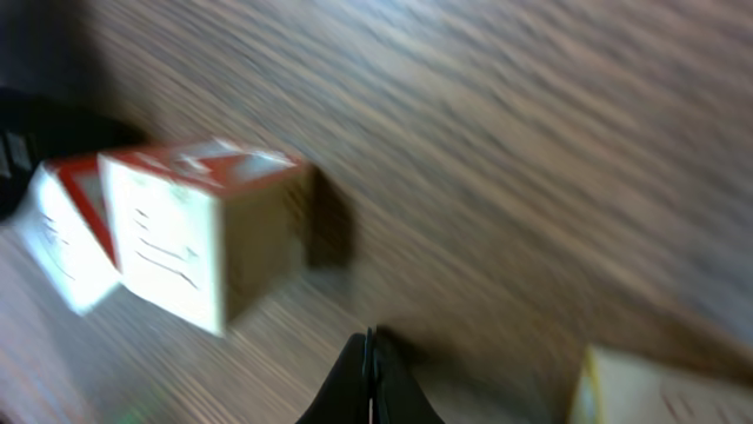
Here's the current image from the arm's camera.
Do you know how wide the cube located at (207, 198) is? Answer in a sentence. The cube located at (207, 198) measures 4 centimetres across.
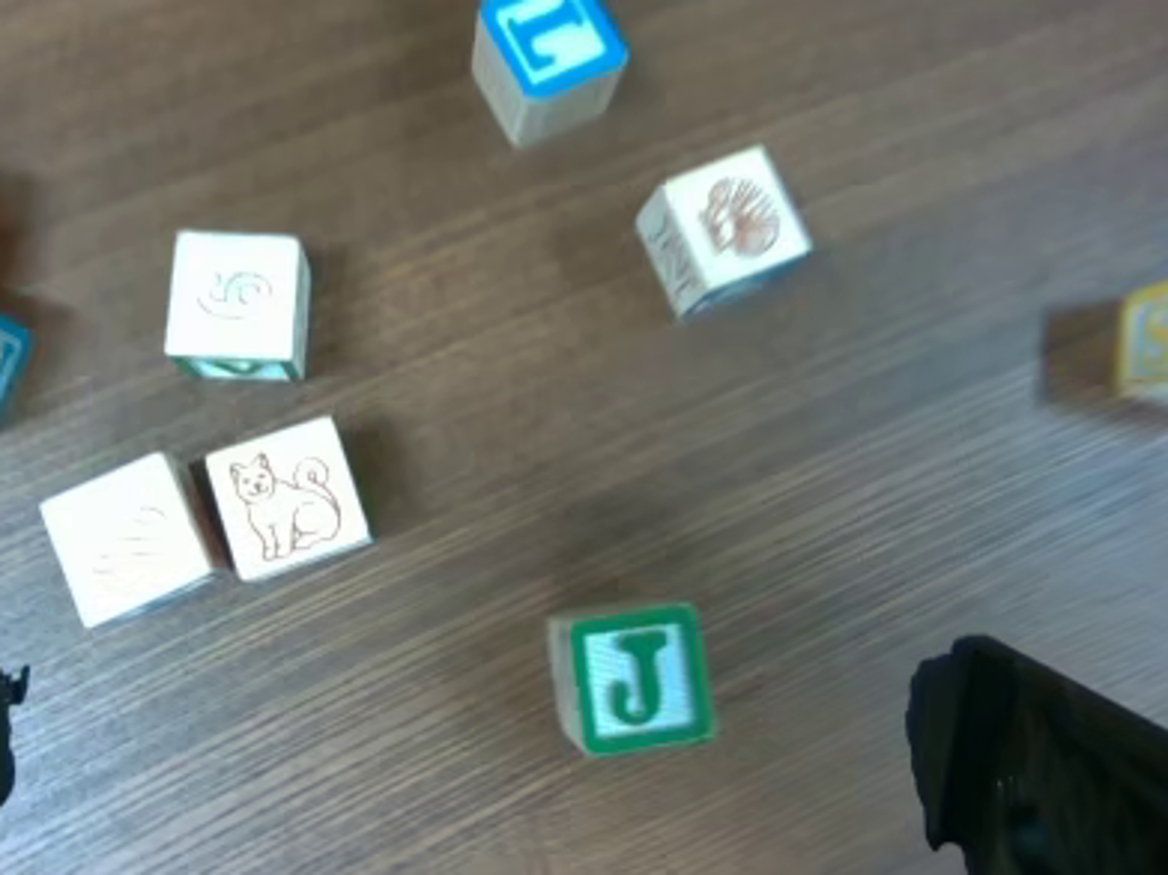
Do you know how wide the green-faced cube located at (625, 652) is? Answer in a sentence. The green-faced cube located at (625, 652) measures 3 centimetres across.
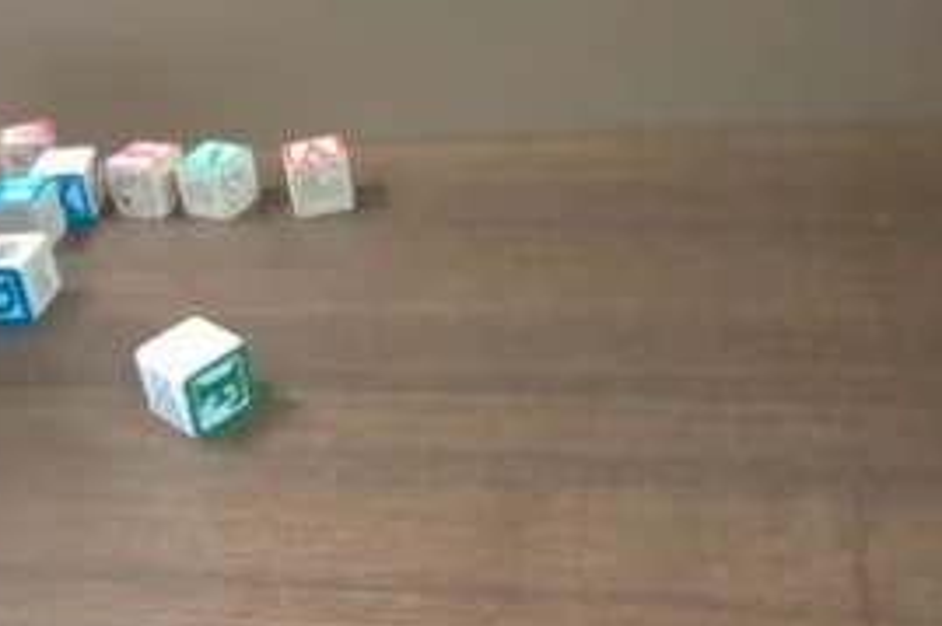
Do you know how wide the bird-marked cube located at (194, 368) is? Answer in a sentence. The bird-marked cube located at (194, 368) measures 4 centimetres across.
